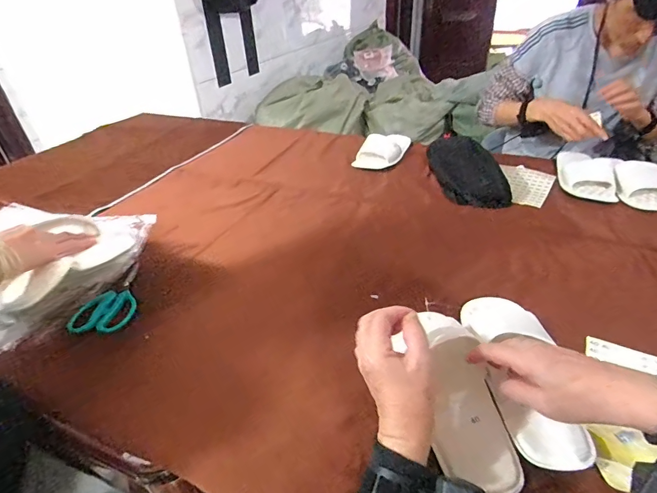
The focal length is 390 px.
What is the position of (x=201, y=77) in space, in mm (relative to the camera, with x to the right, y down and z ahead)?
(-609, -812, 1878)

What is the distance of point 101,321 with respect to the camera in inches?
22.12

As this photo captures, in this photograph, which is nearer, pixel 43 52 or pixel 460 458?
pixel 460 458

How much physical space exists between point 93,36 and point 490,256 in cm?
234.8

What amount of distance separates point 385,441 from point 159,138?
3.876 feet

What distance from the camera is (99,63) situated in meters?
2.153

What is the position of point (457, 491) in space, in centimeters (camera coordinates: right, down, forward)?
(10.0, 18.8, 29.3)

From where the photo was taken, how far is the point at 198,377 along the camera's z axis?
646 mm

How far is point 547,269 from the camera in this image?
2.179 ft

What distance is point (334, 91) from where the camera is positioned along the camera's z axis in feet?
7.327

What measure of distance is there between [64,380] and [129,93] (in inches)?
80.57

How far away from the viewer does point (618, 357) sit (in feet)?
1.589

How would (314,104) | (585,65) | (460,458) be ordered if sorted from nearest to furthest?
(460,458)
(585,65)
(314,104)

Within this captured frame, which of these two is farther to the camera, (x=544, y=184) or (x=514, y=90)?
(x=514, y=90)

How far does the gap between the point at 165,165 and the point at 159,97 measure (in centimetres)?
123.0

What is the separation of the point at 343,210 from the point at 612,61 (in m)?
0.862

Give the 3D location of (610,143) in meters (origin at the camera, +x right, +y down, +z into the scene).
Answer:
(0.797, -0.291, 1.066)

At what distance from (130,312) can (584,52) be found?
1243 mm

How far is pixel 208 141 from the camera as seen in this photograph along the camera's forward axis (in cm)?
116.1

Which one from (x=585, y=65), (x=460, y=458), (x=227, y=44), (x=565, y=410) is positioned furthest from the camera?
(x=227, y=44)

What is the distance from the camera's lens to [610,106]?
3.241 feet

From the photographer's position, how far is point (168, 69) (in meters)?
1.912

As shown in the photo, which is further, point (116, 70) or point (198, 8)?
point (116, 70)
